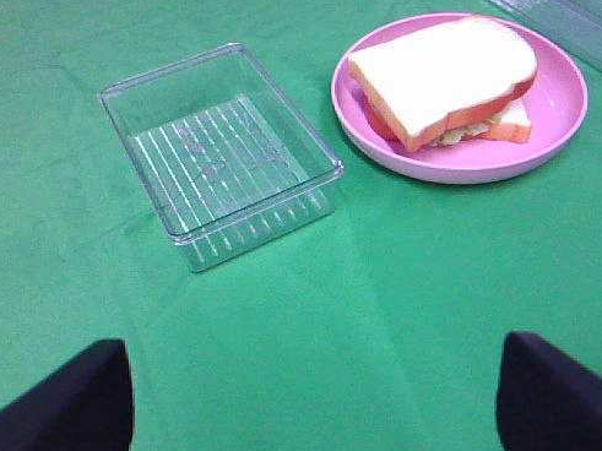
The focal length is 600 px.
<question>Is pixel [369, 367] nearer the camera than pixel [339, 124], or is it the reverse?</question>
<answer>pixel [369, 367]</answer>
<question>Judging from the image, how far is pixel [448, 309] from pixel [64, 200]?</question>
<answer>31.6 cm</answer>
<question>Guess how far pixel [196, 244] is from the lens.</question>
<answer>42.8 cm</answer>
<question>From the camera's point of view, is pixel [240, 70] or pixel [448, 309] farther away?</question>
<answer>pixel [240, 70]</answer>
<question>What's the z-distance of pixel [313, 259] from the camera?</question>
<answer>44.4 cm</answer>
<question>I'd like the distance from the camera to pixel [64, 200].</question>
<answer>50.1 cm</answer>
